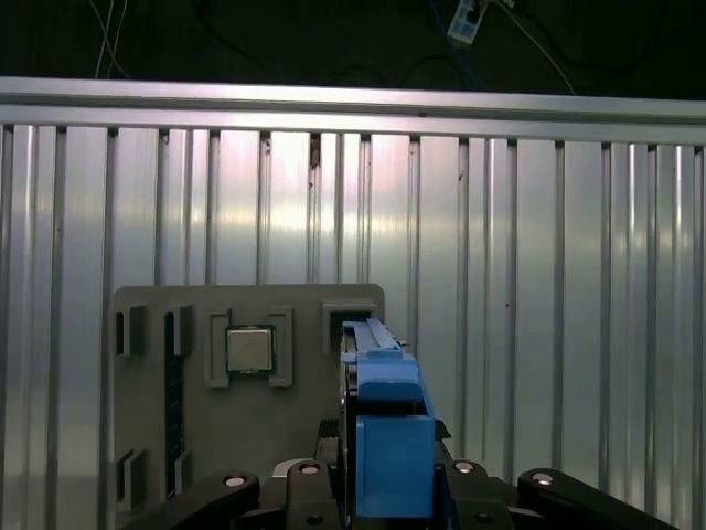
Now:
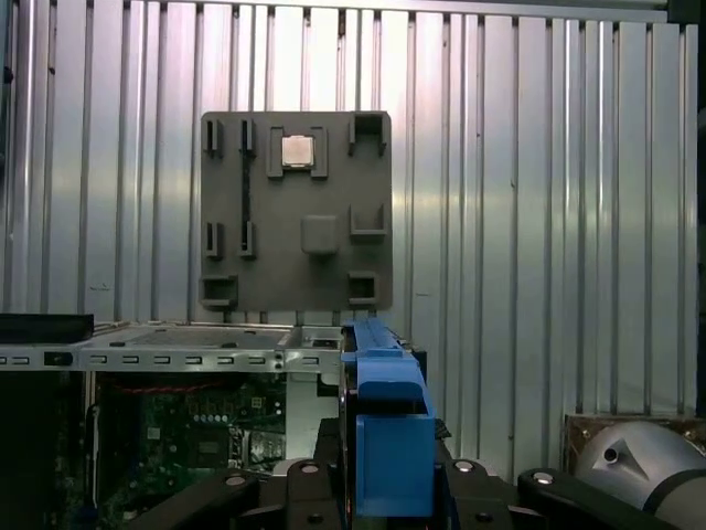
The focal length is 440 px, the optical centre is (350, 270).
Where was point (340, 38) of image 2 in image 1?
[312, 168]
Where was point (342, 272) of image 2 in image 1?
hidden
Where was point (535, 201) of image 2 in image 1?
[587, 400]
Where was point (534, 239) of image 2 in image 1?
[585, 453]
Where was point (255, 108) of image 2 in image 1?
[191, 276]
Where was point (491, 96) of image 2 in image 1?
[526, 252]
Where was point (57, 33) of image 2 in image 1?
out of view
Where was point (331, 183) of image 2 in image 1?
[299, 389]
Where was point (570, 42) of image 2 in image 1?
[636, 173]
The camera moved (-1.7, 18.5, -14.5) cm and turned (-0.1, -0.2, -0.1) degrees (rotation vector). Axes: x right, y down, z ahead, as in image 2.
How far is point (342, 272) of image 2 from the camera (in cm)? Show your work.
In image 1: hidden, so can't triangulate
Depth by eye ≈ 48.0 cm
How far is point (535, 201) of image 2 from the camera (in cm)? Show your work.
In image 1: (587, 400)
Lens distortion: small
With the camera's turn undone = (587, 400) rotated by (0.1, 0.2, 0.1) degrees = (589, 400)
Shift in y = 400 − 201 = 199 px
Pixels from centre = 400 − 270 = 130 px
Depth = (focal length × move down − pixels from centre × move ahead) ÷ shift = (440 × 18.5 − 130 × (-14.5)) ÷ 199 = (8140 − (-1885)) ÷ 199 = 10025 ÷ 199 = 50.4 cm
